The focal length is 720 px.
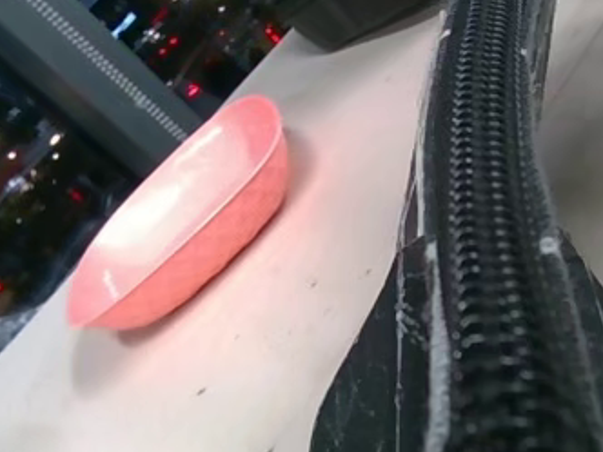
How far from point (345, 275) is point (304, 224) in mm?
70

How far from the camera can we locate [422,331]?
0.066m

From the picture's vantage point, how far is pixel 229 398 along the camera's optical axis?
270 millimetres

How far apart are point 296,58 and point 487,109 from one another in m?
0.505

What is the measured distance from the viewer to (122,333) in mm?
409

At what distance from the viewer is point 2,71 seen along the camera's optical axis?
81.4 cm

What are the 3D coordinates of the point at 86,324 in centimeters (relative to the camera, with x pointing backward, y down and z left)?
(-36.0, 4.6, 10.0)

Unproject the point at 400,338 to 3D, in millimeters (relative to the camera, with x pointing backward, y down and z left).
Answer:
(-67, 11, -9)

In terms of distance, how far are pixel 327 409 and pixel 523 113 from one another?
0.119ft

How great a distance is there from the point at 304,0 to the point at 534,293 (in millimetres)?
422

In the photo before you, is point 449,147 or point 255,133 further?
point 255,133

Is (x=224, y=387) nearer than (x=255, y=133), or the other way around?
(x=224, y=387)

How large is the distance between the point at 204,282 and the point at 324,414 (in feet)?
0.965

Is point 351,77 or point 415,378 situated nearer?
point 415,378

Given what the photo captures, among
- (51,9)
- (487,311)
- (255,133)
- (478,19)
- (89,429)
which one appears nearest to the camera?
(487,311)

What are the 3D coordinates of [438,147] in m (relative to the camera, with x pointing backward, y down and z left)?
(-0.071, -0.008, -0.014)

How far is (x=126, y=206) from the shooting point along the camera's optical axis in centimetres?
46.1

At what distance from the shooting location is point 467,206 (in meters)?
0.065

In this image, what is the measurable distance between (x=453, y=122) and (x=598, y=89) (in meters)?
0.179

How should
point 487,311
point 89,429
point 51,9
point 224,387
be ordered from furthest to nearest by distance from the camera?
point 51,9, point 89,429, point 224,387, point 487,311

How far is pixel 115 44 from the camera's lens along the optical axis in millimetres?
759

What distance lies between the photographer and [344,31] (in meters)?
0.463

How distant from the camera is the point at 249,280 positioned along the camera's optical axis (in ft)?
1.100
